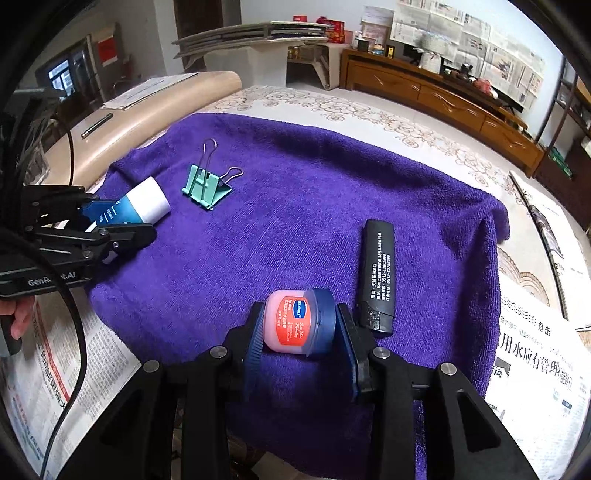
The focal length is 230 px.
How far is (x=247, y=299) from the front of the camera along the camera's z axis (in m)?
0.132

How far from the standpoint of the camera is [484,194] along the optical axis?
5.45 inches

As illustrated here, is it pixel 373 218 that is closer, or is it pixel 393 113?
pixel 373 218

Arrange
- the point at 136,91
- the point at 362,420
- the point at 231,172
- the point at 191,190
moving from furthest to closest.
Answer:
the point at 136,91 > the point at 231,172 > the point at 191,190 > the point at 362,420

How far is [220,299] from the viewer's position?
5.16 inches

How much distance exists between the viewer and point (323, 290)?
0.387 ft

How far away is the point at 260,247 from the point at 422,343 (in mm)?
122

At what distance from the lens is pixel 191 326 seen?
0.121m

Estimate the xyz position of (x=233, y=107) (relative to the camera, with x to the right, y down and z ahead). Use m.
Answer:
(-0.111, -0.243, 0.314)

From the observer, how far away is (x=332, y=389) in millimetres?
103

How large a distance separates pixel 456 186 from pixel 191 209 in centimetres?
22.1

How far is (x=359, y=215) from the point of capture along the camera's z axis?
0.168 m

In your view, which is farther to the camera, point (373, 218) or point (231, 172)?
point (231, 172)

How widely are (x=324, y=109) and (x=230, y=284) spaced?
30.3cm

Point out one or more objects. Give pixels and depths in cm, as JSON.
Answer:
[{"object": "black lighter", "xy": [379, 273], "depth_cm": 12.8}, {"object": "blue lid", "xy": [324, 322], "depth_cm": 10.5}, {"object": "towel", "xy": [303, 192], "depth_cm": 18.2}, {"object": "bottle", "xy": [137, 205], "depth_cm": 13.8}, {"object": "clip", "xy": [205, 188], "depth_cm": 16.8}]

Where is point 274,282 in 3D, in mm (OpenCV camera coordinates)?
(-16, 18, 138)

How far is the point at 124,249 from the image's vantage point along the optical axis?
5.16 inches

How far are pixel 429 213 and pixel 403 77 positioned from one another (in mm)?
1808
